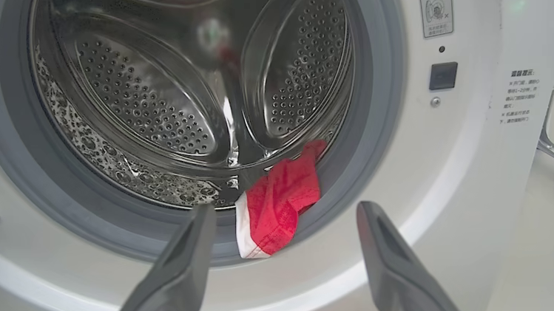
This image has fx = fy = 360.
Between the point at (337, 190) and the point at (404, 203), what's the distance?
(A) 0.10 metres
(B) 0.04 metres
(C) 0.06 metres
(D) 0.16 metres
Answer: C
Along the viewing direction, how far away is the point at (404, 203)?
(A) 0.48 metres
(B) 0.33 metres
Answer: B
the depth at the point at (337, 190)?
(A) 1.42 metres
(B) 0.16 metres
(C) 0.33 metres
(D) 0.68 metres
Answer: C
please estimate depth for the point at (109, 301)
(A) 0.18 metres
(B) 0.34 metres
Answer: B
